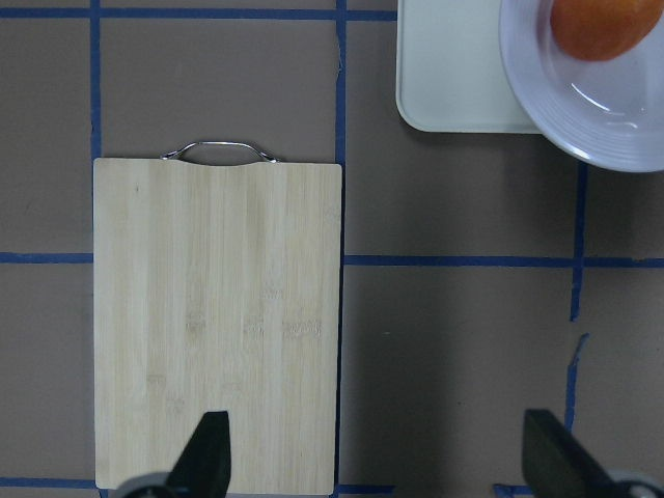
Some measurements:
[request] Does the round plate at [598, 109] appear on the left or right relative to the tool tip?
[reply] right
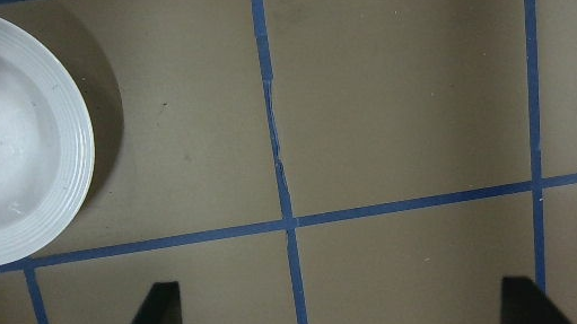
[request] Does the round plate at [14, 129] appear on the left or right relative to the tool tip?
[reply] left
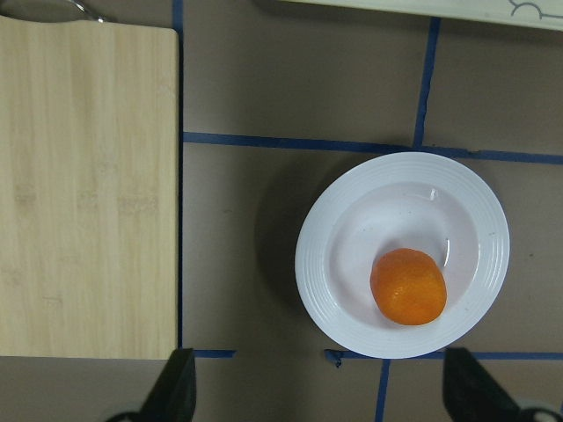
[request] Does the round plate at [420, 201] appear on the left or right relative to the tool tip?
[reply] right
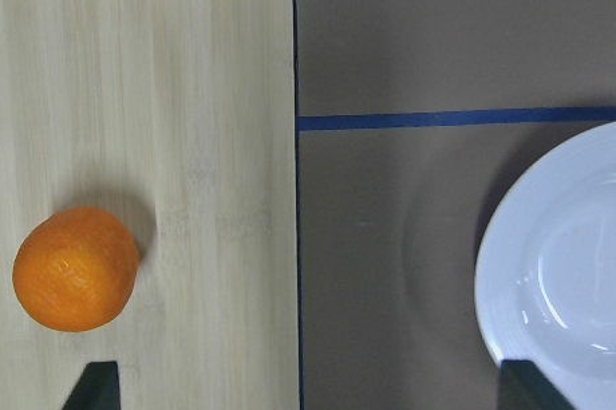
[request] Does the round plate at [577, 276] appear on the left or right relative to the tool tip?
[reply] right
